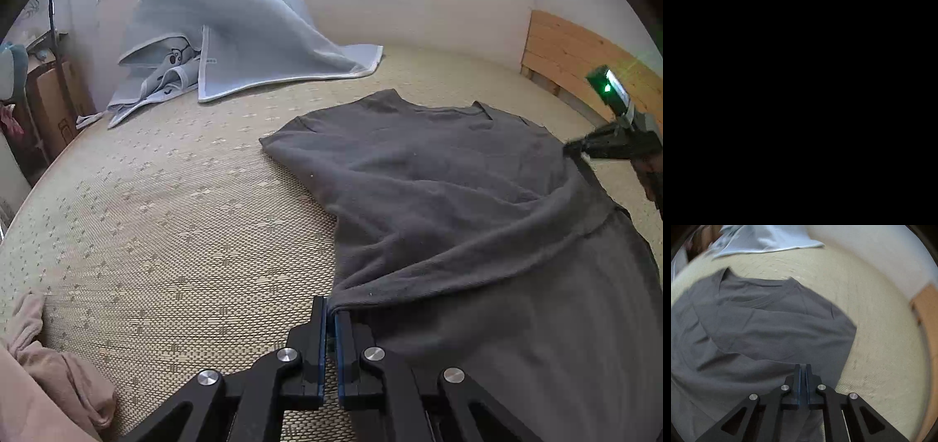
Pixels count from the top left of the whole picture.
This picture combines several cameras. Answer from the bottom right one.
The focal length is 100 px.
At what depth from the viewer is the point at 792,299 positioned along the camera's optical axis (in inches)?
6.91

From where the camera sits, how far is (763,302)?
16.2 cm

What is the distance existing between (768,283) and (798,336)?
0.133 metres

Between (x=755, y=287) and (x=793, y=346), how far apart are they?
14.2 cm

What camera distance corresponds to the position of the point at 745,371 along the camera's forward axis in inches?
4.46

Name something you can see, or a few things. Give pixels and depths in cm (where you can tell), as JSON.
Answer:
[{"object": "dark grey T-shirt", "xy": [764, 328], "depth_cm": 14.6}, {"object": "pale blue blanket", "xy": [764, 240]}]

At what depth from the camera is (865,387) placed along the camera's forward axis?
15.1 cm

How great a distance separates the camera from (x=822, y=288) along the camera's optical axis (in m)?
0.216

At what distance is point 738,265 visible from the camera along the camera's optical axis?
0.200 meters

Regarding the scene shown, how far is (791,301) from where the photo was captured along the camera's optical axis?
0.173 m

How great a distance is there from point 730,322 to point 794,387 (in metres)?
0.142

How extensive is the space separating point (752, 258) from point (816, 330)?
1.043 ft

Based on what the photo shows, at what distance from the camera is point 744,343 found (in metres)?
0.132

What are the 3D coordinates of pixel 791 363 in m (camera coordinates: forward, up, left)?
(0.129, -0.030, 0.015)

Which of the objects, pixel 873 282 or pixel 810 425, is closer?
pixel 810 425

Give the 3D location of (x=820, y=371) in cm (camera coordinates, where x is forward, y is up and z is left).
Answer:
(13.5, -4.2, -2.4)

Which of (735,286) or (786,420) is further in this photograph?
(735,286)

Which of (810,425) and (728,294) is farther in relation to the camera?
(728,294)
